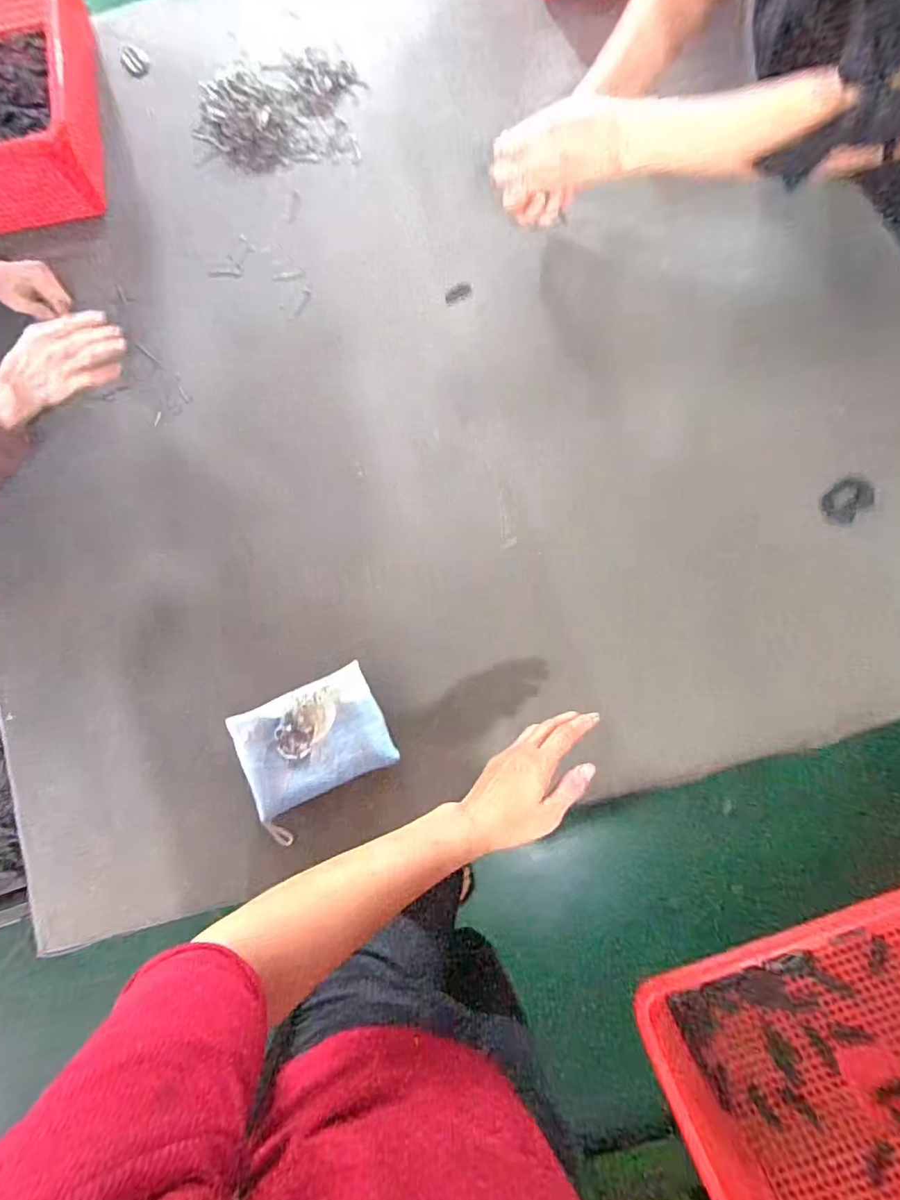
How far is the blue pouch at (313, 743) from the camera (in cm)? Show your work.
Opposite edges: (248, 787), (386, 724)
True span: about 17.2 cm
Span in the image = sqrt((386 - 248)^2 + (787 - 724)^2) = 152 px
Focal length: about 530 px
Depth = focal length * true span / span in the image = 530 * 17.2 / 152 = 60.0 cm
